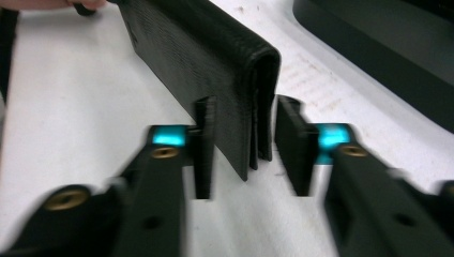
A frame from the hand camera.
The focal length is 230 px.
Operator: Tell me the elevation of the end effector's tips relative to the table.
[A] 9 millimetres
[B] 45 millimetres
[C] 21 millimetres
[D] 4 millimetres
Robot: B
